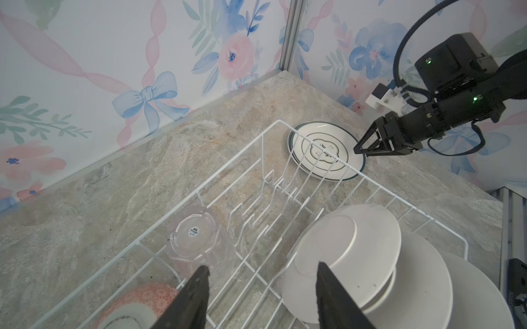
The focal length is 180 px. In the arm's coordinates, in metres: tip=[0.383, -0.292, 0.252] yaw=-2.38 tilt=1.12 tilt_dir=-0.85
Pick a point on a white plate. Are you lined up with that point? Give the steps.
White plate: at (326, 134)
Where the gripper would land if lowered vertically: (244, 305)
Offset right in the image ≈ 0.199 m
Offset up in the image ≈ 0.342 m
Image right, in the arm's axes = (cos(yaw), sin(yaw)) = (cos(-2.38), sin(-2.38)) = (-0.724, -0.690)
Image up, in the arm's axes = (-sin(yaw), cos(yaw)) = (0.690, -0.724)
Move = offset right * image right + offset up * image up = 0.199 * (-0.724, -0.690) + 0.342 * (0.690, -0.724) = (0.092, -0.385) m
New position = tip + move = (0.383, -0.292) + (0.092, -0.385) = (0.475, -0.677) m
Distance to move = sqrt(0.092^2 + (-0.385)^2) = 0.396 m
Lined up (within 0.02 m)? 0.396 >= 0.02, so no
